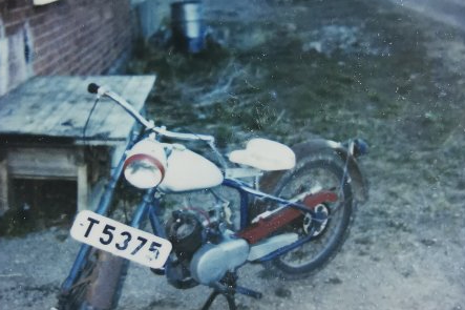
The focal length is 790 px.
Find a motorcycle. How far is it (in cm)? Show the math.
Pixel: (203, 231)
Edges: (58, 297), (363, 143)
Apparent span = √((363 − 58)² + (297 − 143)²) = 342 px
Actual span ≈ 168.0 cm
Depth = focal length × actual span ÷ apparent span = 790 × 168.0 ÷ 342 = 388.1 cm
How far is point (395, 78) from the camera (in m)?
3.88
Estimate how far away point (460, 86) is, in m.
3.91
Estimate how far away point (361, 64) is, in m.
3.87
